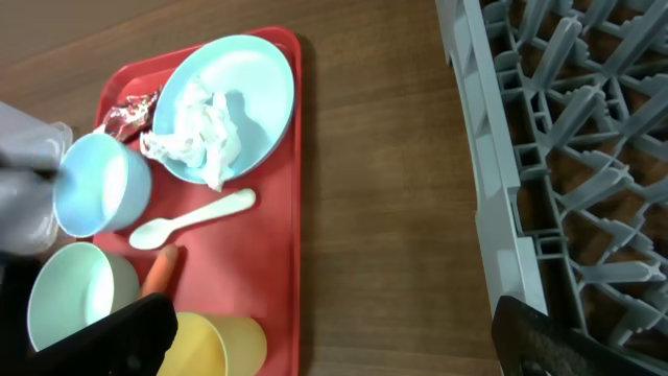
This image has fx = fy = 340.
the grey rack at pixel x=565, y=157 depth - 0.276 m
L/R of the grey rack at pixel x=565, y=157 w.r.t. gripper - Right
